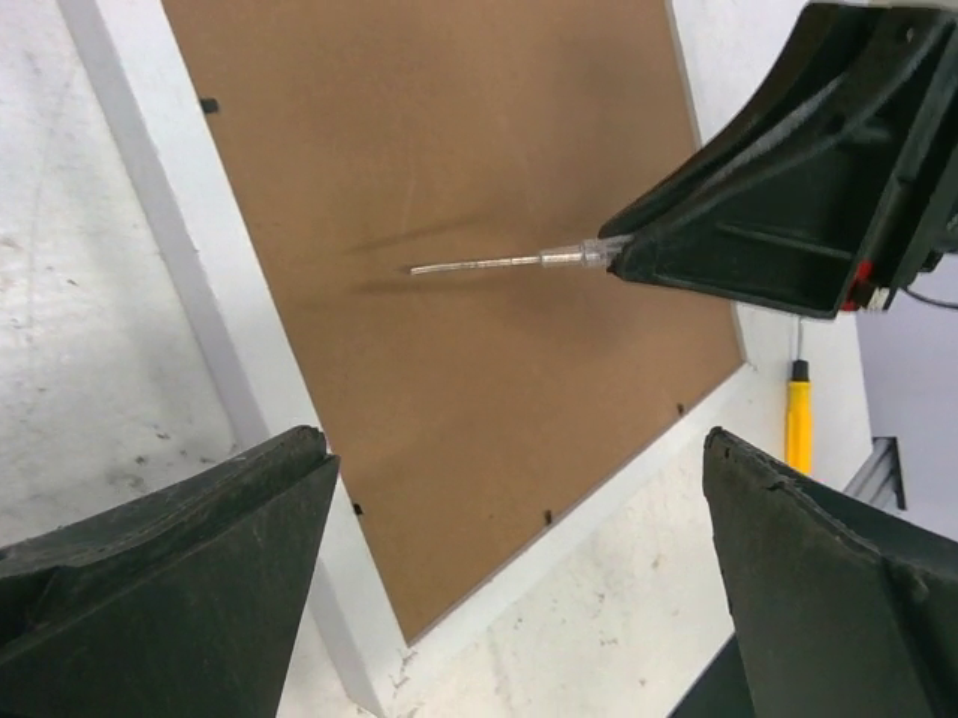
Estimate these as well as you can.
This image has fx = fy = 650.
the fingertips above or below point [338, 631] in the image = Above.
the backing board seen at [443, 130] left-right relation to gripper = Left.
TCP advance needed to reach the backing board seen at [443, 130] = 16 cm.
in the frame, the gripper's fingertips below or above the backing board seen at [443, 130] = Below.
